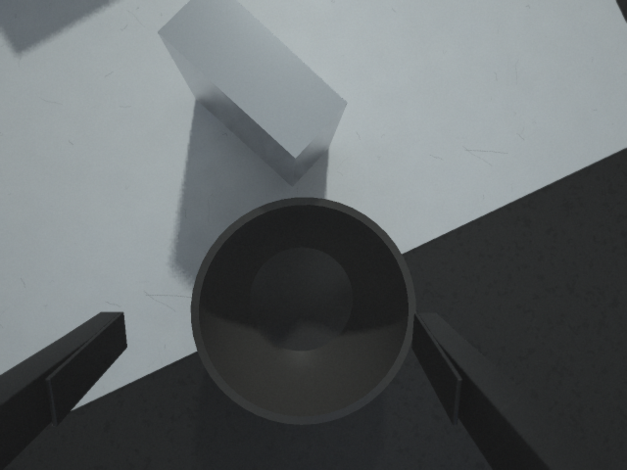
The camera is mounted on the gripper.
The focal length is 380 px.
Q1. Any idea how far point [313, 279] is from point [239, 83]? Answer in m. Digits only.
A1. 0.09

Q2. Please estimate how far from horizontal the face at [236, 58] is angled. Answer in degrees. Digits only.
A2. 0

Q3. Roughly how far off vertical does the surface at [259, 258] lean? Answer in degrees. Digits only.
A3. 45

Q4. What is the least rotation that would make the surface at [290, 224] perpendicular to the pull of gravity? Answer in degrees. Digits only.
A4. 59

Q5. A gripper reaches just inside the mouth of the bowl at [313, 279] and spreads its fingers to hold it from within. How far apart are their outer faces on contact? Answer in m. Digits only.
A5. 0.08

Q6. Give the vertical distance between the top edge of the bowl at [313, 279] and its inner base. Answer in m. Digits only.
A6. 0.03

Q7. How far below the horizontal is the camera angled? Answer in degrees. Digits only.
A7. 85

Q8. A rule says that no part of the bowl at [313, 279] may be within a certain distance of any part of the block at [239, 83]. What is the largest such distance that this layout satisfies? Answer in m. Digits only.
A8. 0.01

